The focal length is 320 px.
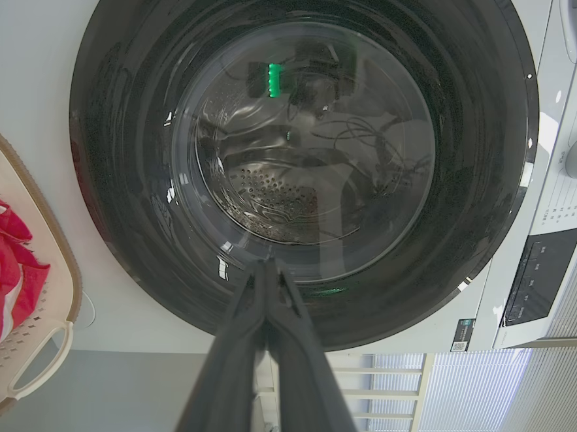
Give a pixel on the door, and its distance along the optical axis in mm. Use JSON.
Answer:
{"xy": [131, 179], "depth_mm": 318}

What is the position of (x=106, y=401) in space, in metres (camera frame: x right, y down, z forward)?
(-0.377, 0.386, 0.640)

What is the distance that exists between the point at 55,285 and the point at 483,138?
1.703ft

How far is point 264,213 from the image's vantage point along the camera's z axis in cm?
38.4

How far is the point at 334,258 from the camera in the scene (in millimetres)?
388

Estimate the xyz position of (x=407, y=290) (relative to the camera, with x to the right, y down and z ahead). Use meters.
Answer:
(0.134, 0.085, 0.367)

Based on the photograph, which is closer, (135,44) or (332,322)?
(135,44)

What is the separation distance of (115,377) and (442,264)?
27.46 inches

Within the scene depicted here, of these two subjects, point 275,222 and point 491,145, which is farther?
point 275,222

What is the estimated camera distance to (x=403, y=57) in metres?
0.285

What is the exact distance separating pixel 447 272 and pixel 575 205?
0.508ft

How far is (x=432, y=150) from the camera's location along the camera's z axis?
0.323 m

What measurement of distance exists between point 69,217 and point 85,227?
0.072 ft

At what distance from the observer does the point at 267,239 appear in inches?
15.61

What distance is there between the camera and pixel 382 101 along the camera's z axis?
31.5 cm

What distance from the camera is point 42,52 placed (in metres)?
0.288

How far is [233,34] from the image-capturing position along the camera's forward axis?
0.278 metres

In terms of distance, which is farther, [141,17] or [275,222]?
[275,222]
